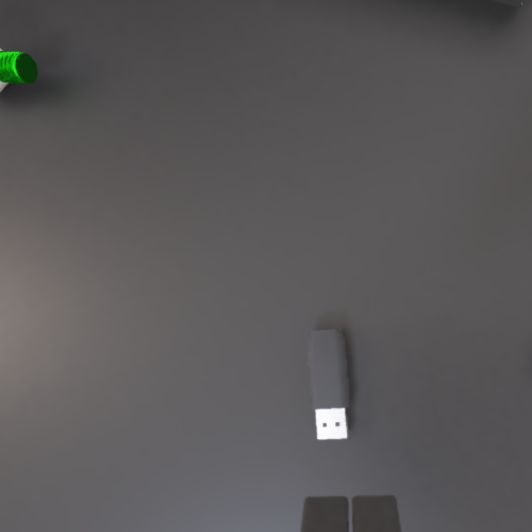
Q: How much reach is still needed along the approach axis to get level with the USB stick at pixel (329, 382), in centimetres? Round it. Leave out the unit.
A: 8
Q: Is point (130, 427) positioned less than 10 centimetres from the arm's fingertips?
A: no
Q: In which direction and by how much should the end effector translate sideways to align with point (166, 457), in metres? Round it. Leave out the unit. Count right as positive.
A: -0.08
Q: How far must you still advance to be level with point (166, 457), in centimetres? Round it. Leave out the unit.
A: 8
